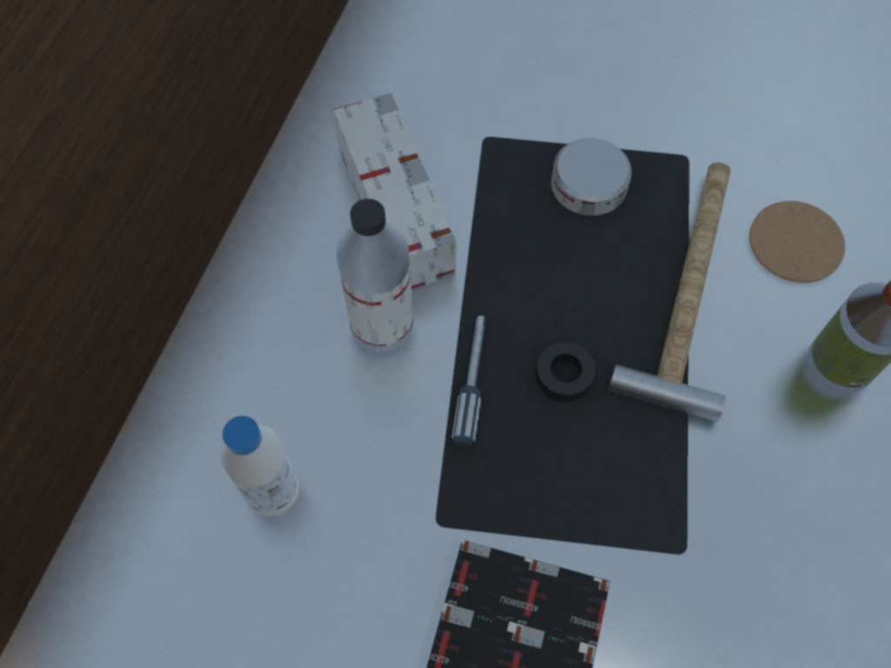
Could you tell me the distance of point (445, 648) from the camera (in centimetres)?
83.1

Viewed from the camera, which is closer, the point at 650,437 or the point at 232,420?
the point at 232,420

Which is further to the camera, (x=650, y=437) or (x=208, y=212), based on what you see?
(x=208, y=212)

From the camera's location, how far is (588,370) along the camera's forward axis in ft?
3.127

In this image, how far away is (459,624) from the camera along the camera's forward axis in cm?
84.0

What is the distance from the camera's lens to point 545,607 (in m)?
0.847

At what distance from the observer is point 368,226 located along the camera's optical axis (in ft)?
2.643

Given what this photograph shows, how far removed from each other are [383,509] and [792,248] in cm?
52.0

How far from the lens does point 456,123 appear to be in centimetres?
111.4

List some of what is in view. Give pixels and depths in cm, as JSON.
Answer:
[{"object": "can", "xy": [591, 177], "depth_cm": 103.8}]

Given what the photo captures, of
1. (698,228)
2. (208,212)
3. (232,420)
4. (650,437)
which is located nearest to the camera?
(232,420)

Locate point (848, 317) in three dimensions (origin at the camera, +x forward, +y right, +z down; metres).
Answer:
(0.880, 0.371, -0.016)

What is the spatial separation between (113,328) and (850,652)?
0.900 meters

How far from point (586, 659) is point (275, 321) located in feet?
1.490

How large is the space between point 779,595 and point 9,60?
2.791 feet

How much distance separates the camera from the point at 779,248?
3.393 ft

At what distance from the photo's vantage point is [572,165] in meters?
1.044

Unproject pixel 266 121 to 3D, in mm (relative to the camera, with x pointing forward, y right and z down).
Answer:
(1471, -275, -327)
